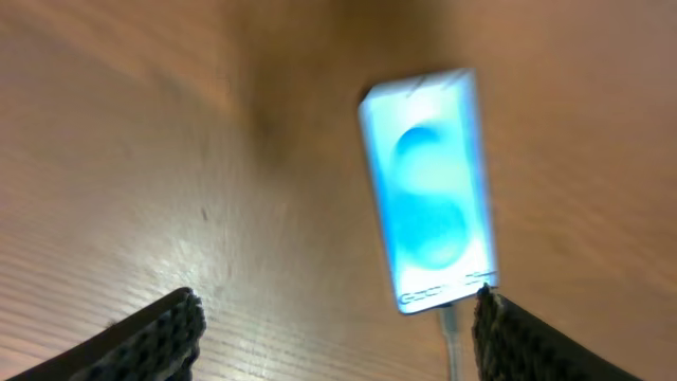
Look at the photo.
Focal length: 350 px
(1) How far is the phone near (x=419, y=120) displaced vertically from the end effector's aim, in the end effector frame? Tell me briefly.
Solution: 1.3cm up.
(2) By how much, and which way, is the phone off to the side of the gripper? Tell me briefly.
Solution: It's 5.3cm right.
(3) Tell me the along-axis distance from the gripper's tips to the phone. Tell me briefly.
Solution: That'd be 16.0cm.
